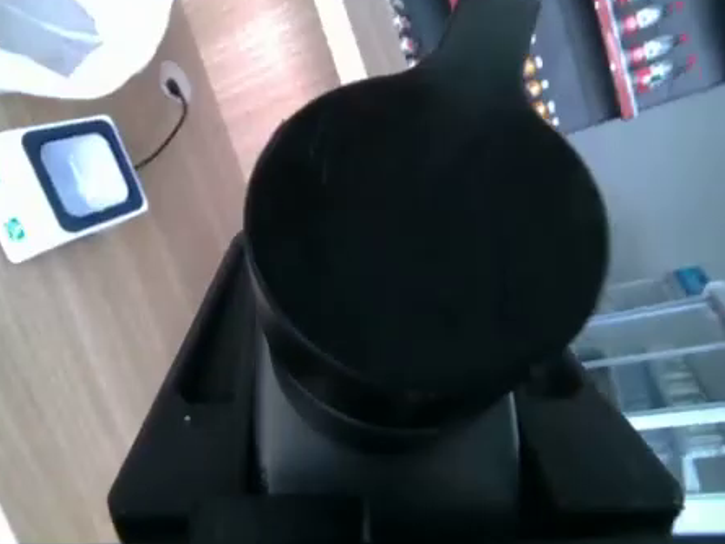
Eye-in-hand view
1. Of the two, the surface at (x=88, y=469) and the surface at (x=222, y=2), which one is farther back? Reply in plain English.
Looking at the surface at (x=88, y=469) and the surface at (x=222, y=2), the one further back is the surface at (x=222, y=2).
2. Where along the depth axis is the scanner at (x=64, y=183), counting from the camera? A rough figure will do. Reply in plain English.
From where the picture was taken, the scanner at (x=64, y=183) is about 16 inches away.
3. how far away is the surface at (x=30, y=476) from the camera in this shot
A rough figure will do. Reply in plain English.
The range from the camera to the surface at (x=30, y=476) is 15 inches.
4. Give me the depth of the surface at (x=233, y=8). A rough figure will do. Reply in plain English.
The surface at (x=233, y=8) appears at a camera distance of 27 inches.
